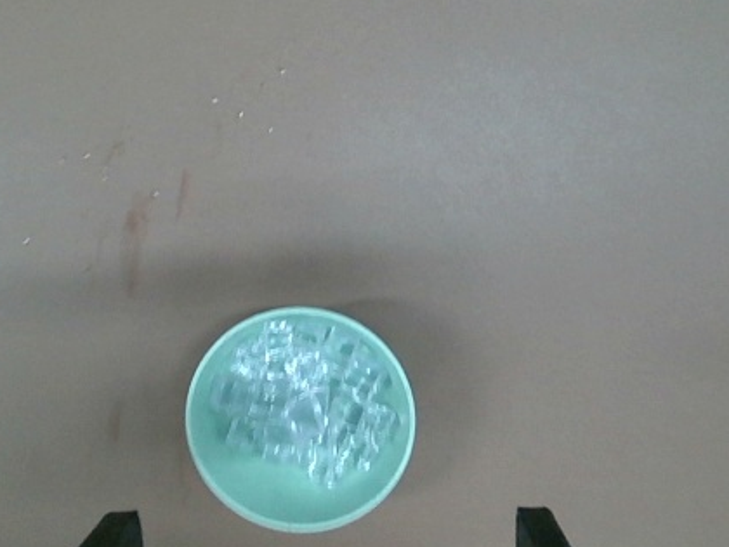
Q1. Which direction in the camera image, left or right, would you advise sending the gripper so it ends up farther from the stain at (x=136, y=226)?
A1. Right

Q2. Swinging the camera to the left, is the stain lost from view later or earlier than the middle of the current shot?
A2. Later

